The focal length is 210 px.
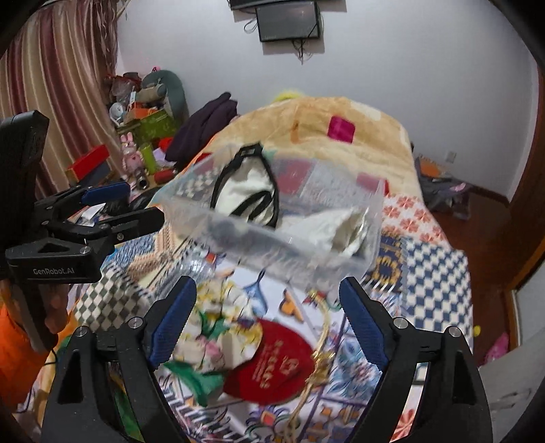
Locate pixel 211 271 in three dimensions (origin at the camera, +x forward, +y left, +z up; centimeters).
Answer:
(25.0, 6.8, -5.5)

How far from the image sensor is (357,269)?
162 millimetres

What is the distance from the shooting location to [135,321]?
0.224 feet

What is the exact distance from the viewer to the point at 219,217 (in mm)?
207

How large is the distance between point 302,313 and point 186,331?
4.62 inches

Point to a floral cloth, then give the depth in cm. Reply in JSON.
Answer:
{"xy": [211, 334], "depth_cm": 15.3}

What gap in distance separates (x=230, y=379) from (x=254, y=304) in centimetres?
9.2

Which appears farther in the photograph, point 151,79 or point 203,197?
point 151,79

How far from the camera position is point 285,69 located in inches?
45.49

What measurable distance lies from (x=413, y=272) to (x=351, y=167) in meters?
0.36

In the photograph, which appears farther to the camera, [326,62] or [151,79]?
[151,79]

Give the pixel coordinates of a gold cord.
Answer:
(322, 368)

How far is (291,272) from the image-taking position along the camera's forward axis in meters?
0.22

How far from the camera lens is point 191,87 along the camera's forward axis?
141.9cm

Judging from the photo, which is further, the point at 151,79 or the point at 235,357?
the point at 151,79

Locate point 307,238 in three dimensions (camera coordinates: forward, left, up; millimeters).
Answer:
(228, -46, -14)

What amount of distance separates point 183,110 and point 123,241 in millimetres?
1829

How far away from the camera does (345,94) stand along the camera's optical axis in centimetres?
115.0

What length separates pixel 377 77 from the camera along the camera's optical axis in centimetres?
97.3
